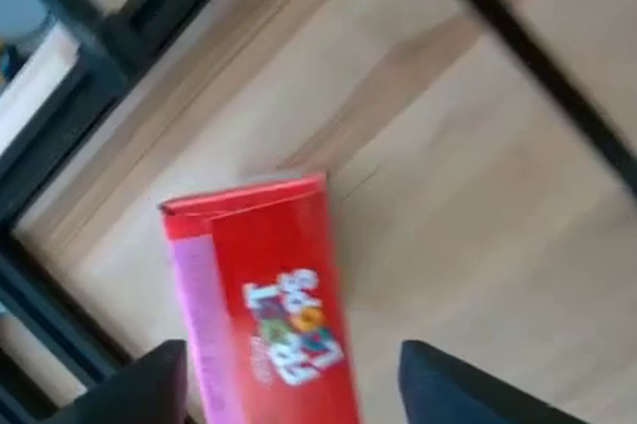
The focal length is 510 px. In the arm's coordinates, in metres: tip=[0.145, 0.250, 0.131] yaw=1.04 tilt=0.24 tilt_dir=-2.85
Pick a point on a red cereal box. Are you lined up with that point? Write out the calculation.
Red cereal box: pixel (264, 311)
Going straight down, the gripper lands at: (306, 347)
Offset right in the image ≈ -0.010 m
Offset up in the image ≈ 0.008 m
Image right, in the arm's axes = (cos(yaw), sin(yaw)) = (cos(1.04), sin(1.04)) = (0.506, 0.862)
Image up, in the arm's axes = (-sin(yaw), cos(yaw)) = (-0.862, 0.506)
Move = offset right · image right + offset up · image up = -0.010 · (0.506, 0.862) + 0.008 · (-0.862, 0.506) = (-0.012, -0.005) m
New position = tip + move = (0.145, 0.250) + (-0.012, -0.005) = (0.133, 0.245) m
Distance to move = √((-0.012)² + (-0.005)²) = 0.013 m
Lined up (within 0.02 m)? 0.013 < 0.02, so yes
